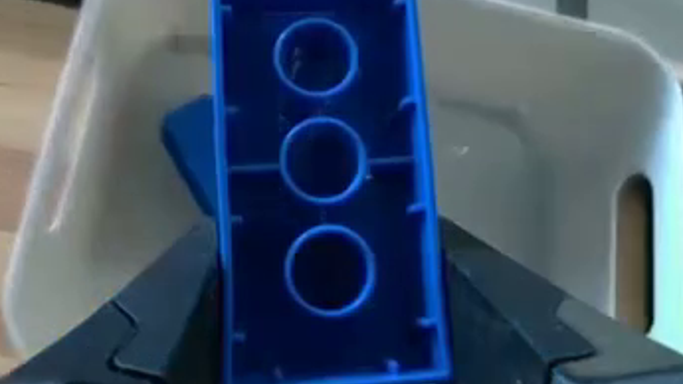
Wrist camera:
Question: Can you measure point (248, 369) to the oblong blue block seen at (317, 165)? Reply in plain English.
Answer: Straight-line distance, point (248, 369) to the oblong blue block seen at (317, 165): 0.031 metres.

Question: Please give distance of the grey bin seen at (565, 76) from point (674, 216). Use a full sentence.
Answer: From the grey bin seen at (565, 76) to point (674, 216) it is 0.062 metres.

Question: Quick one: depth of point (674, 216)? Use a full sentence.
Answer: Seen from the camera, point (674, 216) lies at a depth of 0.224 metres.

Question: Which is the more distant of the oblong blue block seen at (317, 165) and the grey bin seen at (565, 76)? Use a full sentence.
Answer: Of the two, the oblong blue block seen at (317, 165) and the grey bin seen at (565, 76), the farther is the grey bin.

